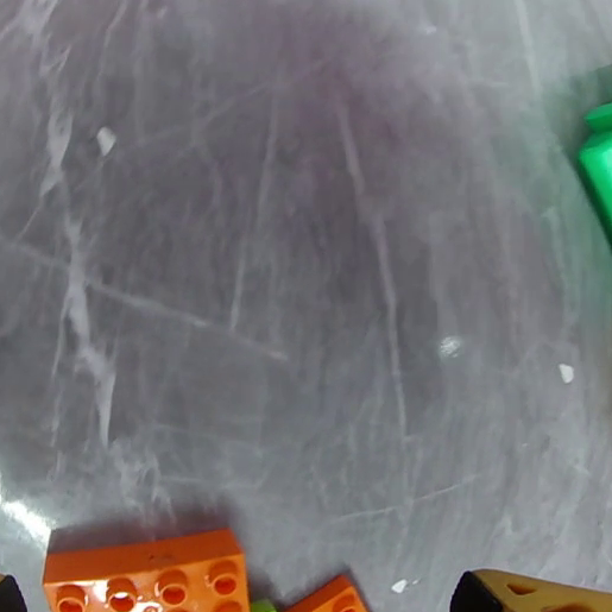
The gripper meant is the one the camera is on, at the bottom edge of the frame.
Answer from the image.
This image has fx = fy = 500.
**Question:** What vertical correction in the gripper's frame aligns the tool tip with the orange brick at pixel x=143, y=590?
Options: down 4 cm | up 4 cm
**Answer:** down 4 cm

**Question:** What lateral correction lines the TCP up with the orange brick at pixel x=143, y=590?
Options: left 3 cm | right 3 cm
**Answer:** left 3 cm

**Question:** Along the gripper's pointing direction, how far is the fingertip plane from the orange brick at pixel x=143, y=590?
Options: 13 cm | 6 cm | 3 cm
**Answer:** 3 cm

